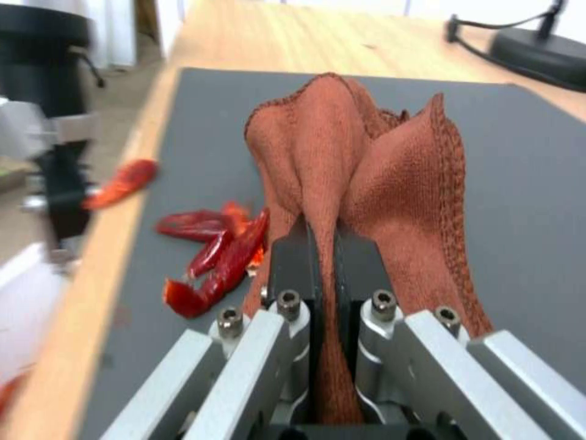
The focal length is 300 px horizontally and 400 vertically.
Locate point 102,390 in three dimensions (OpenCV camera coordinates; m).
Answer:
(-0.071, 0.046, 0.109)

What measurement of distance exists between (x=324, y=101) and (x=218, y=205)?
0.249 ft

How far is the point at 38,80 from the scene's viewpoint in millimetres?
203

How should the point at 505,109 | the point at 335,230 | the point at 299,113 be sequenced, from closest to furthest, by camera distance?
the point at 335,230
the point at 299,113
the point at 505,109

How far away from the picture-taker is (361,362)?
0.090 meters

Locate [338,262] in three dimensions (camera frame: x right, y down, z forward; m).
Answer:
(0.016, 0.010, 0.108)

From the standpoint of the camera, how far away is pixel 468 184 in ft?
0.717

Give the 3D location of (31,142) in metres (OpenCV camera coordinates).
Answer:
(-0.177, -0.042, 0.199)

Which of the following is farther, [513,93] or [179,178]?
[513,93]

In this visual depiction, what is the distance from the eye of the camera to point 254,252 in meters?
0.152

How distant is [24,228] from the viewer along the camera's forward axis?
3.621ft

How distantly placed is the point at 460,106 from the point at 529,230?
157mm

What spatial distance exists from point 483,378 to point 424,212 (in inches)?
3.84

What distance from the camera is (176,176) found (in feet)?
0.627

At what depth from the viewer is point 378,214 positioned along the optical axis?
5.90 inches

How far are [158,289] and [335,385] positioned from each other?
3.51 inches

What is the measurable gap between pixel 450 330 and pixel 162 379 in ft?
0.246

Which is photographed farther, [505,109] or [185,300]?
[505,109]

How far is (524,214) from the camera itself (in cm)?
20.1

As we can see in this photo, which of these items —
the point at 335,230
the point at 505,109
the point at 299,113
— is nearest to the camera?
the point at 335,230

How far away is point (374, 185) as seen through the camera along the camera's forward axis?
0.148m

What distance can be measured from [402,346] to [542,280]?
0.140 m
